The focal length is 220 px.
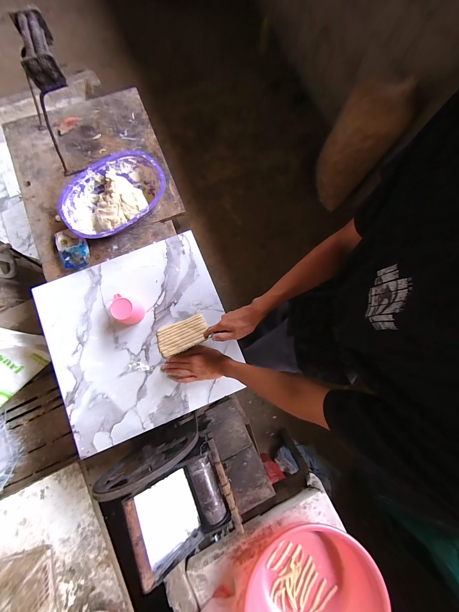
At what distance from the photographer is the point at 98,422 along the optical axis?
579 mm

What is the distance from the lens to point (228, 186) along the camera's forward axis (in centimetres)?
168.4

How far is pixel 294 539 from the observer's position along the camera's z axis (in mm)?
736

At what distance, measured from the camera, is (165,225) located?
2.291 feet

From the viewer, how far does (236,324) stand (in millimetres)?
514

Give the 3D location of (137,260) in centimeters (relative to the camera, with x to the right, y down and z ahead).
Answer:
(-27.8, -13.7, 65.3)

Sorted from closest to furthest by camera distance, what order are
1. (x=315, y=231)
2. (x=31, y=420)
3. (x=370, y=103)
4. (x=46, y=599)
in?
(x=46, y=599)
(x=31, y=420)
(x=370, y=103)
(x=315, y=231)

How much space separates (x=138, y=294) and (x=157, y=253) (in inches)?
5.38

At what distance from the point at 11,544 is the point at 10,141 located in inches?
52.64

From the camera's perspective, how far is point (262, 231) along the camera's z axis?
1611 millimetres

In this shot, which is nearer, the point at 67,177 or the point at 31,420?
the point at 67,177

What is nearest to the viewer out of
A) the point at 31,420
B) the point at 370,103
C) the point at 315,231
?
the point at 31,420

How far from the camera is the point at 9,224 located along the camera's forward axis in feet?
5.142

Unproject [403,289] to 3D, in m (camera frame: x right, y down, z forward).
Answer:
(0.206, -0.019, 0.254)

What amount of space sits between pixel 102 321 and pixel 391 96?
168.7 centimetres

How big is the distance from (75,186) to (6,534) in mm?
1136

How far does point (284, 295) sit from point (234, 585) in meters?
0.958

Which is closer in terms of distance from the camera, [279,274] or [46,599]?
[46,599]

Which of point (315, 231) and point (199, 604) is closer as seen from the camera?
point (199, 604)

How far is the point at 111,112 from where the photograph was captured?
75.1cm

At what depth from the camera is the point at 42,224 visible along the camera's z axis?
683 mm

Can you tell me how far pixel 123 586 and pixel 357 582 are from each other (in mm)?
756

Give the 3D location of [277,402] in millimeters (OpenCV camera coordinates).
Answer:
(87, 175, 391)
